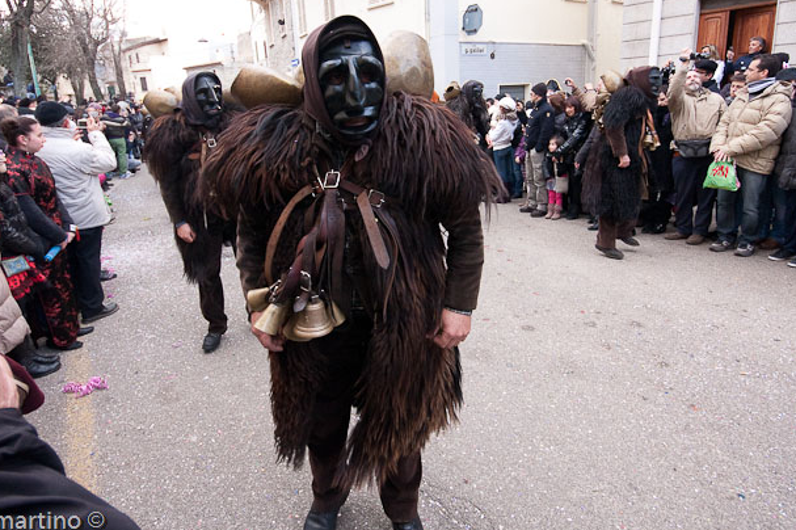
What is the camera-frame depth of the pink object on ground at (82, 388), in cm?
331.3
